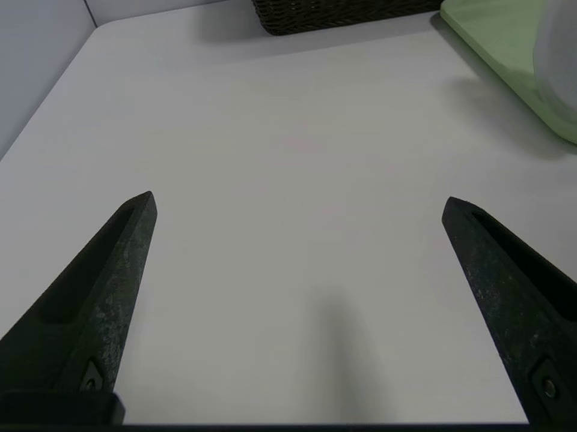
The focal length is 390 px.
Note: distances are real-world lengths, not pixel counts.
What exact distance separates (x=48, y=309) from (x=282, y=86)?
311 mm

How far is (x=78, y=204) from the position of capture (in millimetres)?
270

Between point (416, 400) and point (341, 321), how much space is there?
0.045m

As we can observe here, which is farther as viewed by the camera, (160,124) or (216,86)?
(216,86)

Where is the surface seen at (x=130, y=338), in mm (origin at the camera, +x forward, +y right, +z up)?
(191, -80, -62)

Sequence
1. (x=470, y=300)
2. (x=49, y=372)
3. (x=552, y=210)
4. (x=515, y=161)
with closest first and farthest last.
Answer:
(x=49, y=372), (x=470, y=300), (x=552, y=210), (x=515, y=161)

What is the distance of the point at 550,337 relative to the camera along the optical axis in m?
0.078

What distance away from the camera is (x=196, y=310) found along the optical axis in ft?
0.652

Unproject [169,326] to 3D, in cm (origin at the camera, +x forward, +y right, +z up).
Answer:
(19.4, -6.1, -5.6)

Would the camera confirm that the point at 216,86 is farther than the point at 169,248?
Yes

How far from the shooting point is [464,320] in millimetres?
179

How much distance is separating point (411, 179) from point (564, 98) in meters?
0.106

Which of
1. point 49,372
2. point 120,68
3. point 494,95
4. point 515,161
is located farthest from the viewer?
point 120,68

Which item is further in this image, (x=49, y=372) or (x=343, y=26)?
(x=343, y=26)

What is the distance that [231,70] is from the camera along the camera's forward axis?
1.276 ft

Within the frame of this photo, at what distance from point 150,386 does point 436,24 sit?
0.416 m

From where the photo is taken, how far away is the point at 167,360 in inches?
7.14

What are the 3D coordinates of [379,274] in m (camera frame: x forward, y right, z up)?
(0.201, 0.046, -0.030)

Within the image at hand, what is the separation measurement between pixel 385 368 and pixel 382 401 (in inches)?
0.56

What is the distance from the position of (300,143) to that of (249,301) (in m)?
0.136

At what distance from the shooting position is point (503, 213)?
220 mm

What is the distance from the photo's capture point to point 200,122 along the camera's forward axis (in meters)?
0.326

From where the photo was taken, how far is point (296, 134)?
29.6 centimetres
